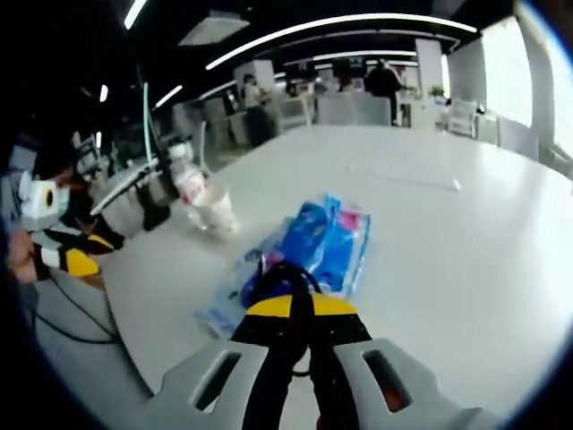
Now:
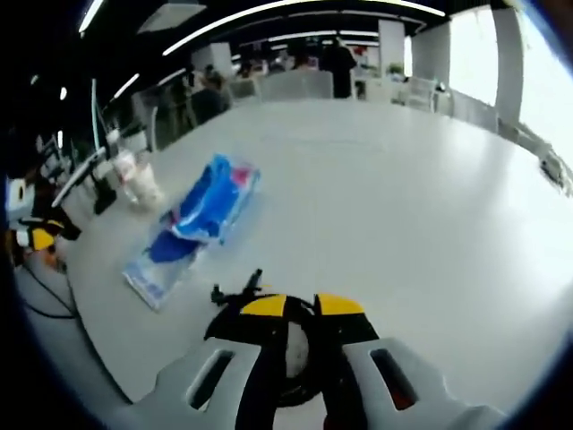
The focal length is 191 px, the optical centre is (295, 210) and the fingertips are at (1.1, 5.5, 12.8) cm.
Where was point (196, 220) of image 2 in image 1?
[316, 271]
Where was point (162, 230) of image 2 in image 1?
[254, 273]
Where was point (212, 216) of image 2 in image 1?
[331, 266]
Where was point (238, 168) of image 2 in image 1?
[346, 211]
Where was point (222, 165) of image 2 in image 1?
[334, 207]
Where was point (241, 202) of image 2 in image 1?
[359, 251]
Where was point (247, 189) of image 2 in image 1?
[362, 237]
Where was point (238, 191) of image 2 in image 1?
[351, 237]
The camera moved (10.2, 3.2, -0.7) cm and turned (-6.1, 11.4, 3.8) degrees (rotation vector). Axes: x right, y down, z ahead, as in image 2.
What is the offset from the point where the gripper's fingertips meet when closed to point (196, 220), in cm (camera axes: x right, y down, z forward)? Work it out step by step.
Match in image 1: (316, 271)
Lens distortion: too large to triangulate
Depth by eye ≈ 20.0 cm
Right of the camera ≈ -11.5 cm
Down from the camera ≈ 1.2 cm
Offset = (right, down, depth) - fingertips = (-11.5, 1.2, 20.0) - (1.1, 5.5, 12.8) = (-12.6, -4.3, 7.2) cm
Would the fingertips close on that exact spot? no
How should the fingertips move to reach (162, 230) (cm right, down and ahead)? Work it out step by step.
Match in image 1: (254, 273)
Lens distortion: too large to triangulate
Depth by eye ≈ 24.0 cm
Right of the camera ≈ -20.5 cm
Down from the camera ≈ 3.1 cm
Offset = (right, down, depth) - fingertips = (-20.5, 3.1, 24.0) - (1.1, 5.5, 12.8) = (-21.6, -2.4, 11.2) cm
Would the fingertips close on that exact spot? no
